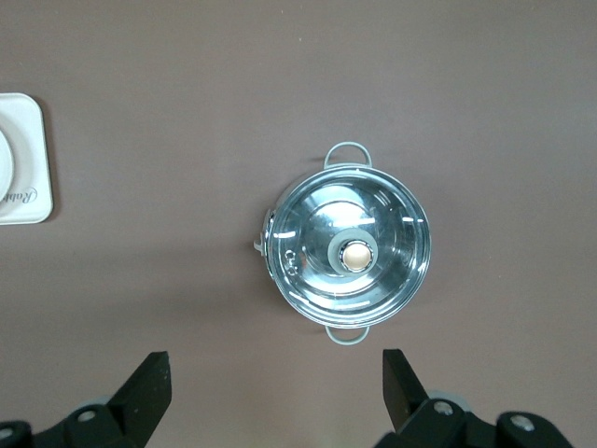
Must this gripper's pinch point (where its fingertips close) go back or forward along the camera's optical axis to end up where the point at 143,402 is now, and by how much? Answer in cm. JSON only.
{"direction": "back", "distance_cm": 4.0}

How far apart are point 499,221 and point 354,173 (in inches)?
12.96

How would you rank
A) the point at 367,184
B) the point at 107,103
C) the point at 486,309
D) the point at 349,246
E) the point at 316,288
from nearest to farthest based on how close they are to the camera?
the point at 349,246
the point at 367,184
the point at 316,288
the point at 107,103
the point at 486,309

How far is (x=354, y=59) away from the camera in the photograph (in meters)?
0.626

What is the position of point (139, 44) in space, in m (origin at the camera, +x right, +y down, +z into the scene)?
(-0.275, -0.309, 0.611)

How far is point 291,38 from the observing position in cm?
61.9

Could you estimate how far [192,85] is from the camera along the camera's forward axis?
0.621 metres

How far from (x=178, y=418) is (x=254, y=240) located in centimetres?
37.1

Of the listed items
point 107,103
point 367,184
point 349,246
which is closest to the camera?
point 349,246

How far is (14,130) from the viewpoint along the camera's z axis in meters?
0.613

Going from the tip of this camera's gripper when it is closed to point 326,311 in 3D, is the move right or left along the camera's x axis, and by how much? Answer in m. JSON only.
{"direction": "right", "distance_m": 0.049}

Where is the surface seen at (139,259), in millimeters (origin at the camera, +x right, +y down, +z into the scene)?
(-290, 60, 647)

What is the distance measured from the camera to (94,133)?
623mm

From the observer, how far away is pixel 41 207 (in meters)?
0.628

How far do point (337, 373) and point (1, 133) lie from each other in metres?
0.729

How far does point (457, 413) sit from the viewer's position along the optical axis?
0.101 metres

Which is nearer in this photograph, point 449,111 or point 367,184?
point 367,184

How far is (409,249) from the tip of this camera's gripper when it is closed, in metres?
0.444

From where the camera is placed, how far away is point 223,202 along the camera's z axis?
0.643m

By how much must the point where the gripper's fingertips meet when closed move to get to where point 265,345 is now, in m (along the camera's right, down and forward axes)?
(-0.055, 0.164, 0.508)

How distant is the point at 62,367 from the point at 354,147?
0.669 meters

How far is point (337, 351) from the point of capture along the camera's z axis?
67.8cm

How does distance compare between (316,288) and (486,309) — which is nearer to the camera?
(316,288)

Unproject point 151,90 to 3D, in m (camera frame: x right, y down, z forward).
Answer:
(-0.257, -0.234, 0.619)

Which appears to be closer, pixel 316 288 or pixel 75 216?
pixel 316 288

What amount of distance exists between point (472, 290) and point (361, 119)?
0.381 metres

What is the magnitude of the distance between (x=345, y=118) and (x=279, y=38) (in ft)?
0.580
